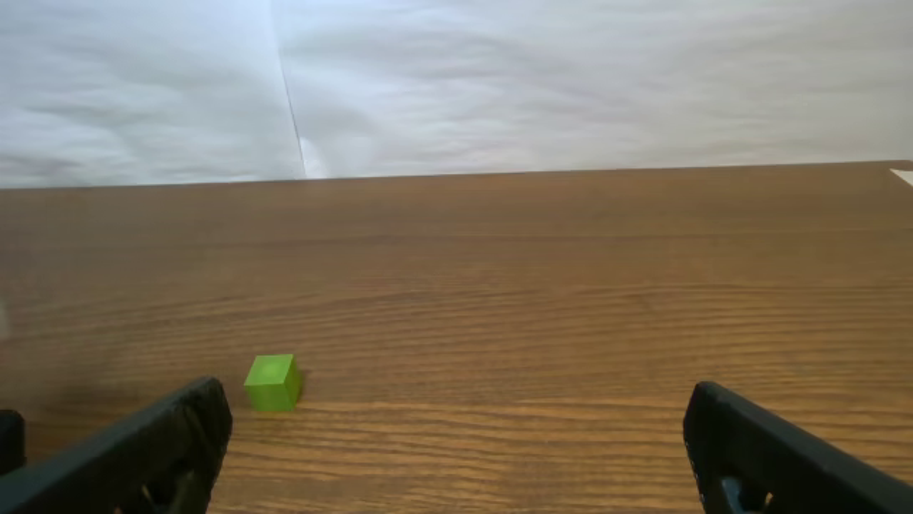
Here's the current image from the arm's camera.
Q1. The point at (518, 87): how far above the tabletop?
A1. 11.1 cm

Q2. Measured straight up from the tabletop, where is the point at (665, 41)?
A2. 15.7 cm

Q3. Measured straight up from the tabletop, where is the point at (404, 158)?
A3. 2.4 cm

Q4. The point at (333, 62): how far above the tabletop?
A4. 15.0 cm

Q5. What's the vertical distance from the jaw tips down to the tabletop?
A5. 17.3 cm

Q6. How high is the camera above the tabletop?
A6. 25.3 cm

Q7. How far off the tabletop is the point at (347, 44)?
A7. 16.9 cm

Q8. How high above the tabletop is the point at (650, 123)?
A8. 6.1 cm

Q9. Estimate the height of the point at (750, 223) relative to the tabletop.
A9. 0.0 cm

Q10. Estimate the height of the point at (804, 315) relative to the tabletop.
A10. 0.0 cm

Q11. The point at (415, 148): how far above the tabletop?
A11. 3.8 cm

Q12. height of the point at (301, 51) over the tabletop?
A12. 16.4 cm

